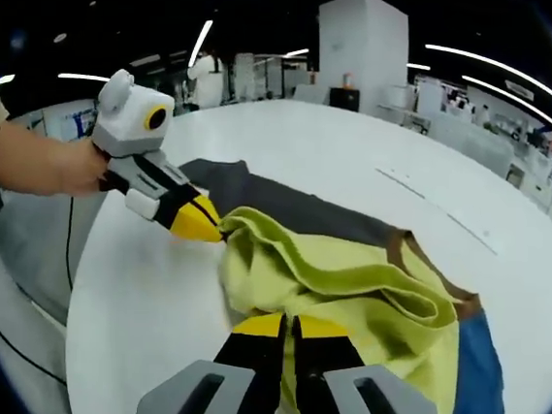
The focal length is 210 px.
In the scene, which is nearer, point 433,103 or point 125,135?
point 125,135

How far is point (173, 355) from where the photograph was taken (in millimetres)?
118

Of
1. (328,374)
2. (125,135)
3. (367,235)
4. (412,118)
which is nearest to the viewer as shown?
(328,374)

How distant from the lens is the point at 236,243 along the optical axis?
17.7 cm

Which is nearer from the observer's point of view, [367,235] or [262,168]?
[367,235]

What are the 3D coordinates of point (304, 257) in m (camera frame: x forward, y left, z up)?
(0.136, -0.019, -0.034)

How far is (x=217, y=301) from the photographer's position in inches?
6.51

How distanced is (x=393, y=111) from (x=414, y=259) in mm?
2972

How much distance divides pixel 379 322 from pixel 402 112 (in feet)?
10.133

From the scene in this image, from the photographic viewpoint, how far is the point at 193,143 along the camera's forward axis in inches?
23.68

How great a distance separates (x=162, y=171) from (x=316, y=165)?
0.289 m

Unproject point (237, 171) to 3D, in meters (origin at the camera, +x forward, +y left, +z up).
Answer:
(0.365, 0.070, 0.065)

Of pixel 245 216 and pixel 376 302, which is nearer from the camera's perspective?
pixel 376 302

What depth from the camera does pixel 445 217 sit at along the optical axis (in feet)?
0.805

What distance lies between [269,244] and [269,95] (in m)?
5.552

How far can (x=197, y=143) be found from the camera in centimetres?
58.5

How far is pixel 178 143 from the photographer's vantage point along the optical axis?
618mm

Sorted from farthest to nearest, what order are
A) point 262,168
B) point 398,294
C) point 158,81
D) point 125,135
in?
point 158,81, point 262,168, point 125,135, point 398,294

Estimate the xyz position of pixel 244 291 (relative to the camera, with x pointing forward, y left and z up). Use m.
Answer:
(0.131, 0.021, -0.057)

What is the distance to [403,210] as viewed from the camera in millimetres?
264

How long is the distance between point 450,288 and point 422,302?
10.7cm

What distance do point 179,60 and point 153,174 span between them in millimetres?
5884

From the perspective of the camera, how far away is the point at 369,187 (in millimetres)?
320
